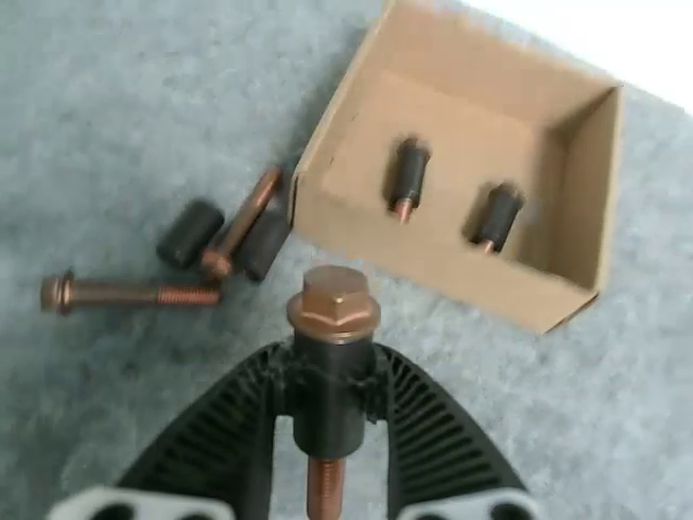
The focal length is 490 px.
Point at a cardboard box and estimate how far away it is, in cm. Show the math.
Position in the image: (433, 255)
Edges: (329, 104), (611, 223)
Apparent size = sqrt((611 - 329)^2 + (223 - 104)^2) = 306 px
Actual size: about 15.1 cm
Distance = focal length * actual size / apparent size = 490 * 15.1 / 306 = 24.2 cm
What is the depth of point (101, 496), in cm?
7.0
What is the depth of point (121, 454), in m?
0.195
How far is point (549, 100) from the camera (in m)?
0.317
